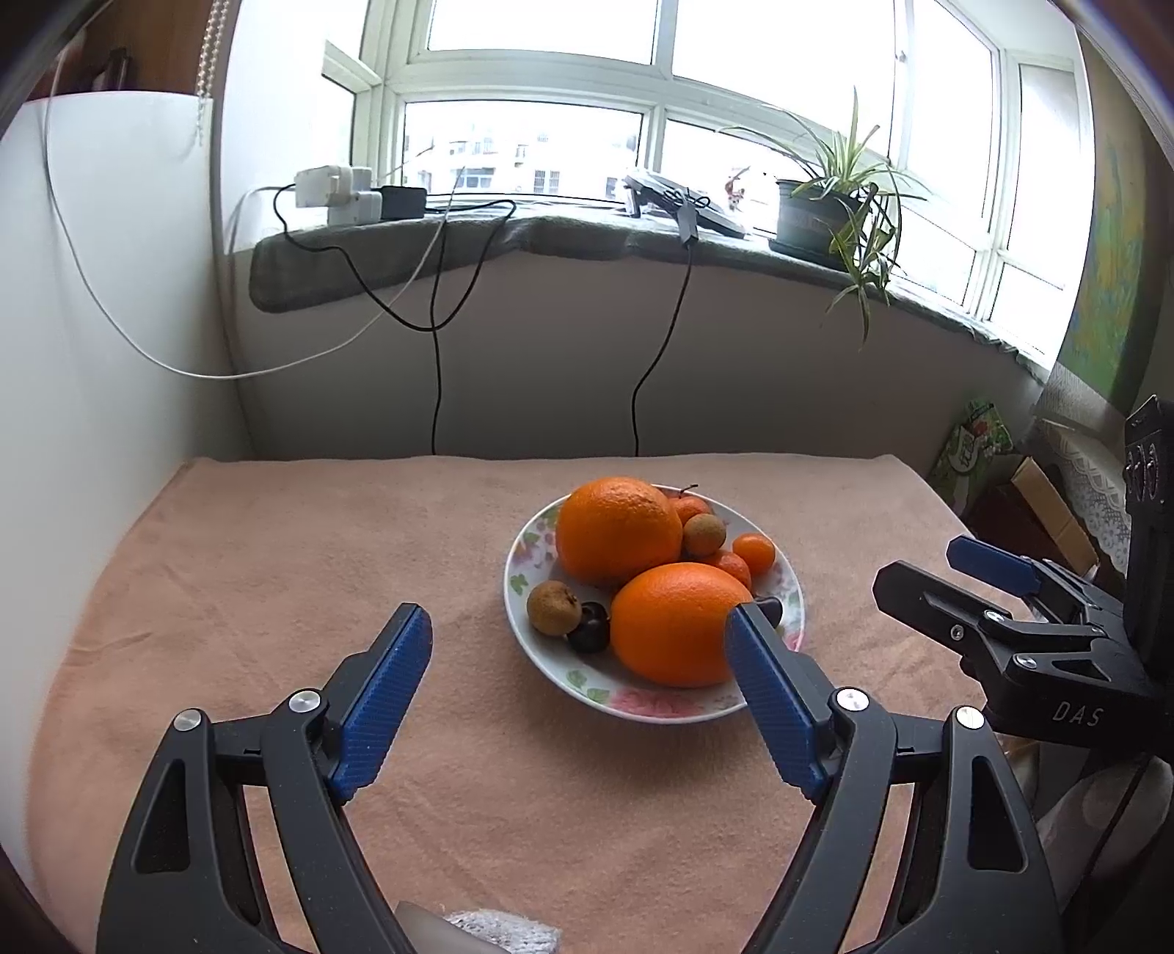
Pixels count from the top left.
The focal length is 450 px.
Would the small round brown fruit at (552, 607) have to move rightward in the image to sit directly above or below the potted plant?
=> Yes
If this shot were printed on clear film and looked at from the front, would the potted plant appear on the left or right of the small round brown fruit at (552, 607)?
=> Right
If a robot cleared objects in order of distance from the camera, farthest first, would the small round brown fruit at (552, 607) be cleared before the potted plant?
=> No
To drag a selection box from the center of the small round brown fruit at (552, 607) to the center of the potted plant in top-origin pixel coordinates, would the y displacement be positive or negative?
=> Negative
